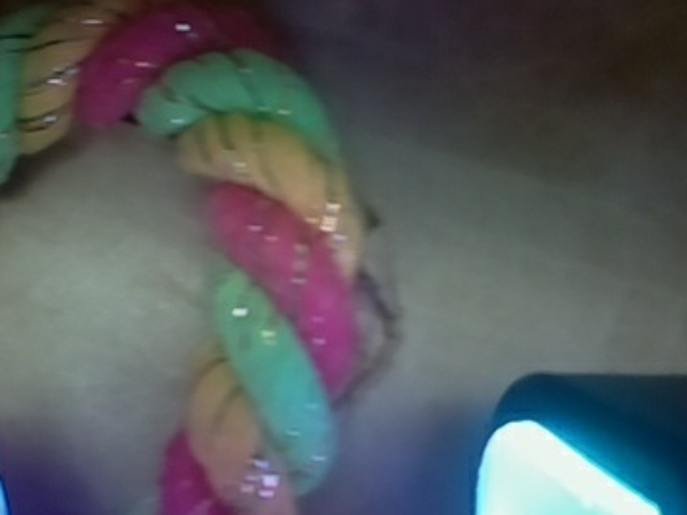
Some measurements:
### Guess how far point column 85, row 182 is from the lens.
That's 0.084 m.

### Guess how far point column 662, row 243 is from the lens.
That's 0.095 m.

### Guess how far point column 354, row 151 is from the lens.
That's 0.090 m.

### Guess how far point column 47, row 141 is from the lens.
That's 0.076 m.

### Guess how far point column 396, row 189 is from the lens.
That's 0.091 m.

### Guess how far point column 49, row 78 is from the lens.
That's 0.070 m.

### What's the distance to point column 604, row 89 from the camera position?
The depth is 0.089 m.

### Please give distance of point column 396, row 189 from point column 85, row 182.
Approximately 0.043 m.

